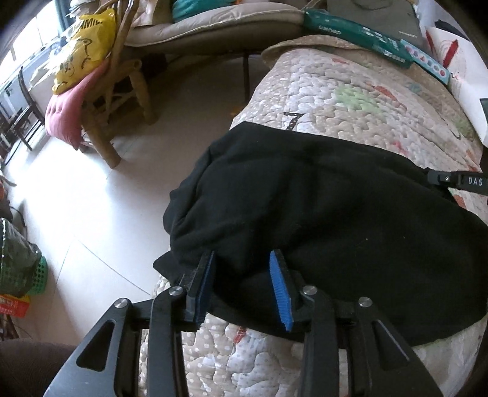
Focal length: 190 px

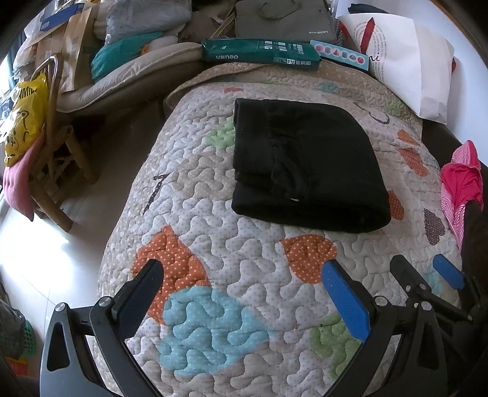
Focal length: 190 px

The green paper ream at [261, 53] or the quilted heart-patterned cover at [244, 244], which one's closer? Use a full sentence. The nearer to the camera, of the quilted heart-patterned cover at [244, 244] and the green paper ream at [261, 53], is the quilted heart-patterned cover.
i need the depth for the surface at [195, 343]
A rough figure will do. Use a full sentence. The distance between the lens and the surface at [195, 343] is 12 cm.
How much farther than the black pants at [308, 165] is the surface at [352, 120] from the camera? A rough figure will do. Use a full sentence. With the black pants at [308, 165] set to zero depth, the surface at [352, 120] sits at 4 cm.
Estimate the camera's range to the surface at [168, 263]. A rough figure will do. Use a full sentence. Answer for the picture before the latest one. The camera sees the surface at [168, 263] at a depth of 13 cm.
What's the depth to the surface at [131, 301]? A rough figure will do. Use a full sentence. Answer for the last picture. Relative to the camera, the surface at [131, 301] sits at a depth of 7 cm.
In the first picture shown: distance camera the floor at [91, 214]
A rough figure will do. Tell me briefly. The floor at [91, 214] sits 50 cm from the camera.
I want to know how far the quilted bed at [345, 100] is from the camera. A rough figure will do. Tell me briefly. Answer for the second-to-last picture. The depth of the quilted bed at [345, 100] is 21 cm.
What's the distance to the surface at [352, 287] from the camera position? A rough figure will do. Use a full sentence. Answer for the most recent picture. From where the picture was taken, the surface at [352, 287] is about 7 cm away.
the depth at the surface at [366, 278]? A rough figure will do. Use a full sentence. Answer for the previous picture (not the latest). From the lens, the surface at [366, 278] is about 10 cm away.
